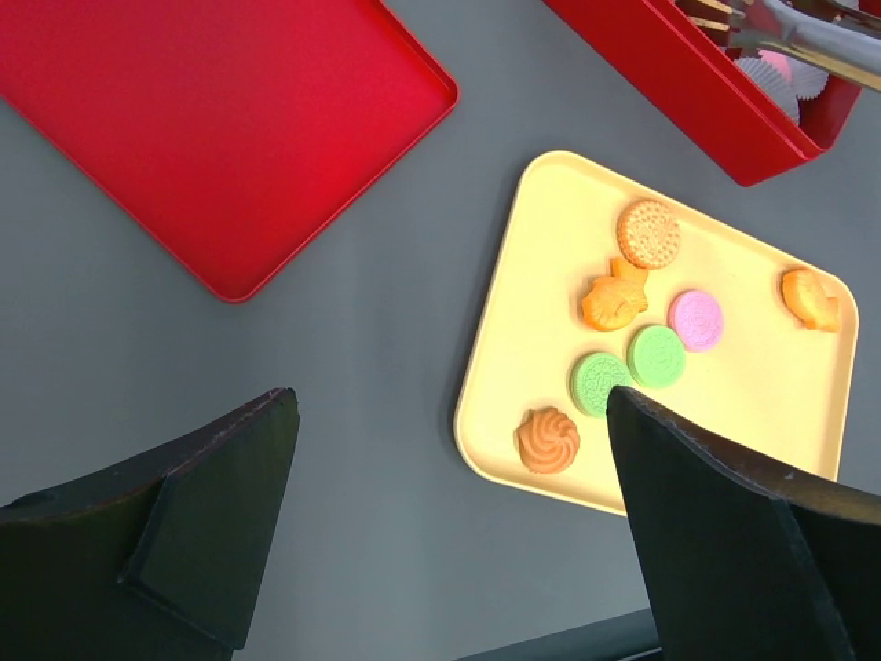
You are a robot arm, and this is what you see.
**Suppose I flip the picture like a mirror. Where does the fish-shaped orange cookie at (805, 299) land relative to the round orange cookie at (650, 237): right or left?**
left

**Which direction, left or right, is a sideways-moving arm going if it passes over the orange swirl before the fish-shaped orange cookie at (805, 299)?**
right

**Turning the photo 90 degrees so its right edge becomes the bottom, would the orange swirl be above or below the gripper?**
below

